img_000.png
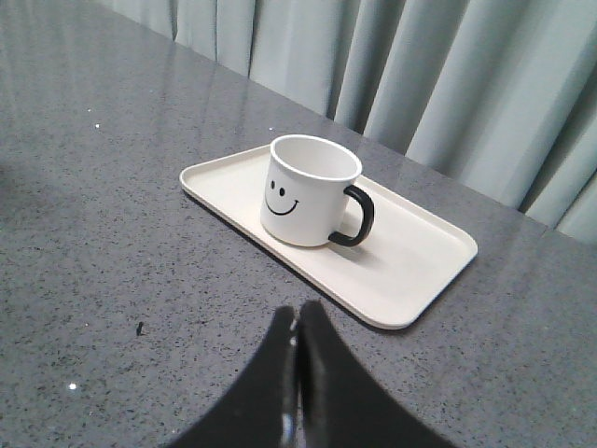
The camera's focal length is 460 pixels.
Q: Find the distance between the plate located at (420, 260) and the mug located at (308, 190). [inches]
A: Around 6.2 in
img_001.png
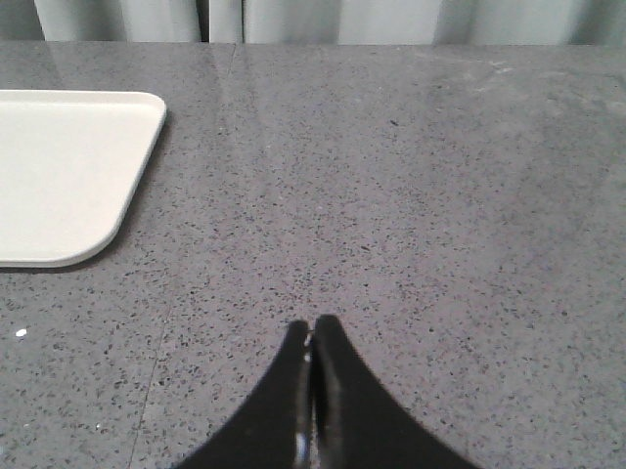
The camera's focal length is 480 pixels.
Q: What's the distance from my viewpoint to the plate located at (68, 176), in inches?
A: Around 14.9 in
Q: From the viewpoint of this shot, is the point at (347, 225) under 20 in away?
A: Yes
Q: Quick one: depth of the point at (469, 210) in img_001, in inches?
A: Around 14.1 in
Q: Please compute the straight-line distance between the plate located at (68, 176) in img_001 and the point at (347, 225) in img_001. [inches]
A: Around 8.7 in
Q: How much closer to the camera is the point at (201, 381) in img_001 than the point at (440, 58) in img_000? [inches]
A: 17.1 in
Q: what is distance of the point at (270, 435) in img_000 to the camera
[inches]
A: Around 2.5 in
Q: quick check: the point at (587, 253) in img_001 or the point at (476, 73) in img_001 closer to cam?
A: The point at (587, 253) in img_001
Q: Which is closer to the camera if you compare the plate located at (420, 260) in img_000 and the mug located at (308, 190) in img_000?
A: The mug
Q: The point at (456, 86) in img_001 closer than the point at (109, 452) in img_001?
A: No
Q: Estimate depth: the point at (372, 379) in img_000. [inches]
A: Around 3.1 in
